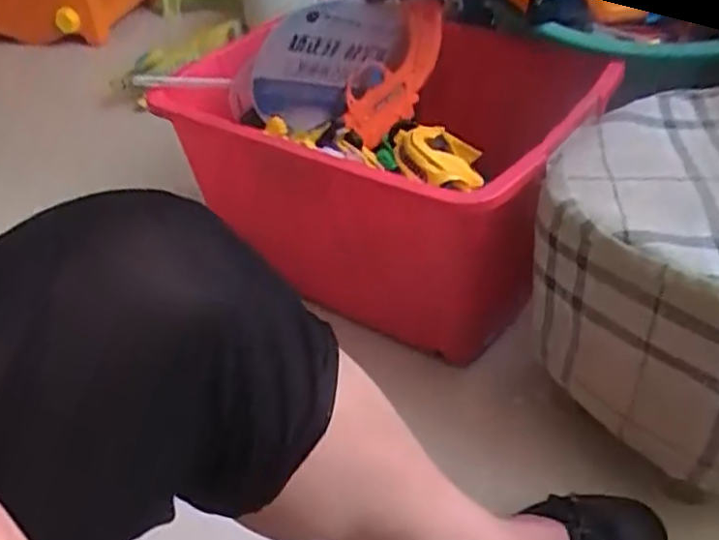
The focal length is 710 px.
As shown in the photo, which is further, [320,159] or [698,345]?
[320,159]

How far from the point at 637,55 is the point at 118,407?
0.603 m

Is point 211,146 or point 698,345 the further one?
point 211,146

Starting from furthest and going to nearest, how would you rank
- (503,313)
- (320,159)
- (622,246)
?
(503,313)
(320,159)
(622,246)

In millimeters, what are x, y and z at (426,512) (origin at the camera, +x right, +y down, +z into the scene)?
(47, 169, 494)

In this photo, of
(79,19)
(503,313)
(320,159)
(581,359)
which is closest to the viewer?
(581,359)

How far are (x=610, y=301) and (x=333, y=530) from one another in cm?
26.8

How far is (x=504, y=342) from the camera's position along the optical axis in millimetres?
756

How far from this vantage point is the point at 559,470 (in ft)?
2.371

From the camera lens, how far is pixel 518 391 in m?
0.721

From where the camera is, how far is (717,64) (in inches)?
28.47

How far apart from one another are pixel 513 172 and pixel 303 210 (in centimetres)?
24.6

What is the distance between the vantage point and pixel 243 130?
731 mm

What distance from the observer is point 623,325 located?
548 millimetres

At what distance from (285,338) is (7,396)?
0.141m

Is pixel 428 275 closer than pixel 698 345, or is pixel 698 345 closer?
pixel 698 345

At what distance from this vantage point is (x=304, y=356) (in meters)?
0.379

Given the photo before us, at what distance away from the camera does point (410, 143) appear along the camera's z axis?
2.269 feet

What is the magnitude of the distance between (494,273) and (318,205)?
0.645 ft

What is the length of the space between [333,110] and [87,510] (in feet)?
2.003

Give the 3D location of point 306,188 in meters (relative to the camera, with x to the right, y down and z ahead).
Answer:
(-0.055, -0.085, 0.736)

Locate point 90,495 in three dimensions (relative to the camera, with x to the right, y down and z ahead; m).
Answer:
(-0.144, 0.120, 0.378)

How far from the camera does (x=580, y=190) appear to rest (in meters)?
0.571
